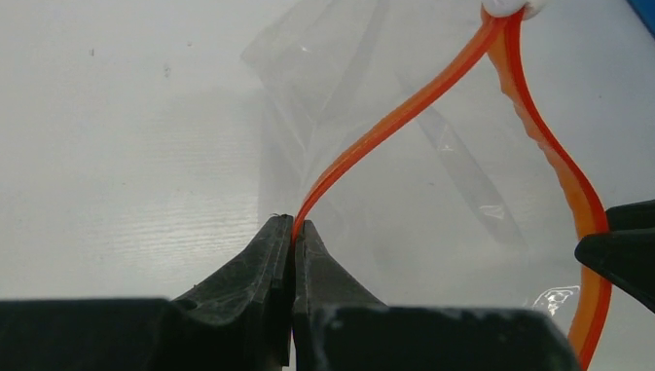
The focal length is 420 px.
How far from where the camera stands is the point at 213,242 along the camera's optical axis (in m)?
0.364

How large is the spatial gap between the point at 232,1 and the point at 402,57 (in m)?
0.181

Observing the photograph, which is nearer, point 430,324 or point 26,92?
point 430,324

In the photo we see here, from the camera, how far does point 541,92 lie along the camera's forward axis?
1.434 feet

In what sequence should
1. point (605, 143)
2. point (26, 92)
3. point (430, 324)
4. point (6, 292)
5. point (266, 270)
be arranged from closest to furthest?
point (430, 324) < point (266, 270) < point (6, 292) < point (26, 92) < point (605, 143)

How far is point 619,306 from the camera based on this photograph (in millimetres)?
397

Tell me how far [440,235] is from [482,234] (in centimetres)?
4.0

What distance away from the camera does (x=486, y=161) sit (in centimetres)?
41.3

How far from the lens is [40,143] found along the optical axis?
14.33 inches

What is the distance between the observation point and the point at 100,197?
0.361 metres

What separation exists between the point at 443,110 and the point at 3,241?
413 millimetres

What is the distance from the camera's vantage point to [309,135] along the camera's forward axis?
394mm

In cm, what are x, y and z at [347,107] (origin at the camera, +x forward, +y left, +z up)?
(40.2, -1.9, 7.4)

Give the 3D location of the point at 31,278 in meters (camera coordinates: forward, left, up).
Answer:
(0.339, 0.247, -0.077)

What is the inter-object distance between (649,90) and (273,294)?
0.518 metres

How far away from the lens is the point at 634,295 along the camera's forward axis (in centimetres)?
17.9

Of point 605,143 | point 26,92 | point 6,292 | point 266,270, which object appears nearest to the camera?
point 266,270

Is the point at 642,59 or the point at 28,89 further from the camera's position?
the point at 642,59

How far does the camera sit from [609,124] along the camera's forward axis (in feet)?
1.441

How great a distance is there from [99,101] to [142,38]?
0.075 metres

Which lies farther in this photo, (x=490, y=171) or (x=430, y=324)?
(x=490, y=171)

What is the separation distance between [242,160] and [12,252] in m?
0.209

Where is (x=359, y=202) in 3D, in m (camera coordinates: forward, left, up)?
(0.389, -0.029, -0.015)
